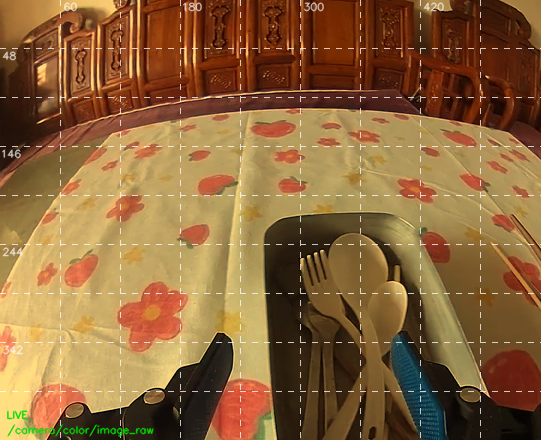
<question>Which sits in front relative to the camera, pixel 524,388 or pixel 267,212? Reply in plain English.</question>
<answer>pixel 524,388</answer>
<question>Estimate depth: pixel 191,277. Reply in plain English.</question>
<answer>Approximately 26.6 cm.</answer>
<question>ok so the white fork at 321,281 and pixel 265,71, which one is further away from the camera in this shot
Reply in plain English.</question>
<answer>Pixel 265,71 is more distant.</answer>
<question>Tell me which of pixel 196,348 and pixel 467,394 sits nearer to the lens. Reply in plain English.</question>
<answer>Looks like pixel 467,394.</answer>
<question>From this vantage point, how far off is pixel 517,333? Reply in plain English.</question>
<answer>Maybe 18.4 cm.</answer>
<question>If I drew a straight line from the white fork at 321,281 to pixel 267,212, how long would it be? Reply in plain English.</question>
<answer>13.9 cm</answer>
